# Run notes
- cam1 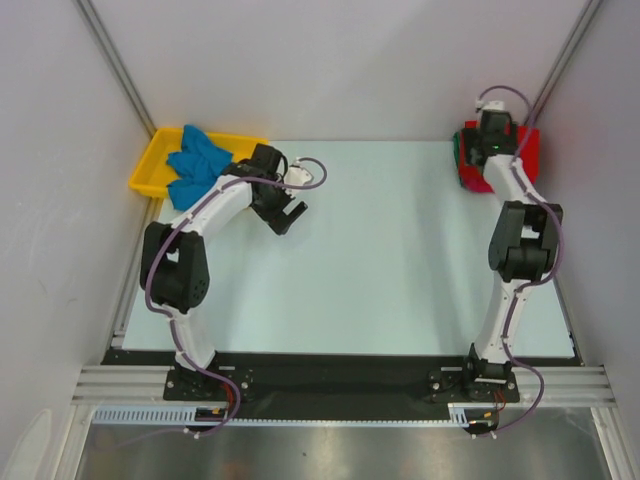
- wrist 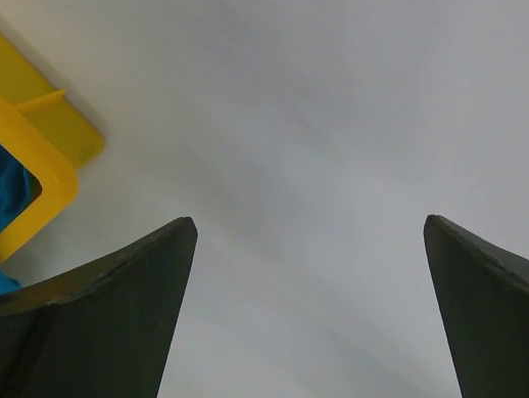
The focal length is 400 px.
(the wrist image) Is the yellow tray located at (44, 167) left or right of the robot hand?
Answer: For the yellow tray located at (44, 167), it's left.
